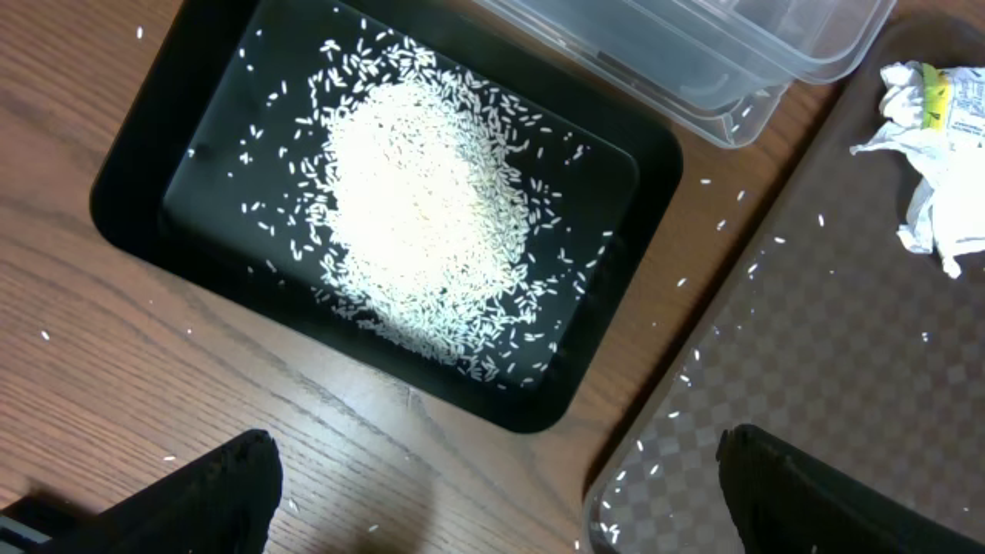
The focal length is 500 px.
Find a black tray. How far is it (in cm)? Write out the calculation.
Pixel: (165, 194)
Edges: (154, 64), (625, 285)
Size in pixels = sqrt((625 - 154)^2 + (285 - 64)^2) = 520 px
Physical size ≈ 27.6 cm
Distance = focal length * physical size / size in pixels = 500 * 27.6 / 520 = 26.5 cm
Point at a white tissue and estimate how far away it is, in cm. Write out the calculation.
Pixel: (939, 139)
Edges: (918, 63), (918, 253)
Size in pixels = 253 - 63 = 190 px
Physical size ≈ 11.6 cm
Distance = focal length * physical size / size in pixels = 500 * 11.6 / 190 = 30.5 cm
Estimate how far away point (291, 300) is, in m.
0.295
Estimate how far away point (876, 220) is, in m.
0.321
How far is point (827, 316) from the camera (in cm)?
32.0
